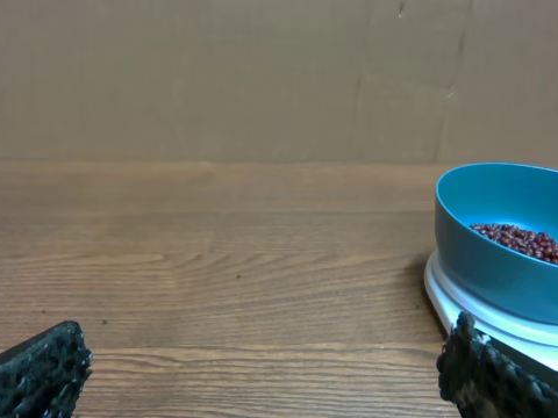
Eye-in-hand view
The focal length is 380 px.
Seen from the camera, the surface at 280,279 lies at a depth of 36.9cm.
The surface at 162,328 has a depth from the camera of 31.3cm.
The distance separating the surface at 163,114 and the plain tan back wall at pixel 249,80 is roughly 14.4cm.
